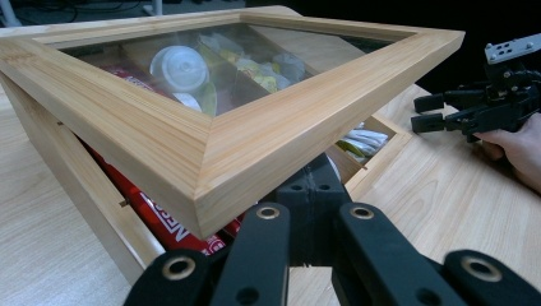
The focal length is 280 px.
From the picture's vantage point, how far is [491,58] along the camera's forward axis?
31.8 centimetres

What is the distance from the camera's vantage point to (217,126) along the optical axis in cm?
8.1

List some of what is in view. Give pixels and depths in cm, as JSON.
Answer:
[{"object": "lid", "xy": [211, 145], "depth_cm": 7.3}]

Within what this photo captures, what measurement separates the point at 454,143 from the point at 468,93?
0.238ft

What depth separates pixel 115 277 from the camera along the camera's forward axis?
0.179 meters

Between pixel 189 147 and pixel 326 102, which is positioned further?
pixel 326 102

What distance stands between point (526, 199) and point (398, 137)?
0.257 meters

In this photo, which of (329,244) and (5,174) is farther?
(5,174)

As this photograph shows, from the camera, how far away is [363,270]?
0.058 m

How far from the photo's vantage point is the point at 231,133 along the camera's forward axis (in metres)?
0.078

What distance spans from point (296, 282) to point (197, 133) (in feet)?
0.557

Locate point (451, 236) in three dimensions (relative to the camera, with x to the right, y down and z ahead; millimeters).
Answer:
(182, 84, 278)

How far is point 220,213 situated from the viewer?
0.216 feet

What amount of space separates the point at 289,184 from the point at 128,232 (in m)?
0.089

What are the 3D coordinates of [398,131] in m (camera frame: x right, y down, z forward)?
(0.114, -0.019, 0.246)

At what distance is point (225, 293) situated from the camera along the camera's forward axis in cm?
4.8

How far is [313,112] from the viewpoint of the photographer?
0.289 feet

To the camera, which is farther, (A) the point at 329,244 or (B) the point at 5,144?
(B) the point at 5,144
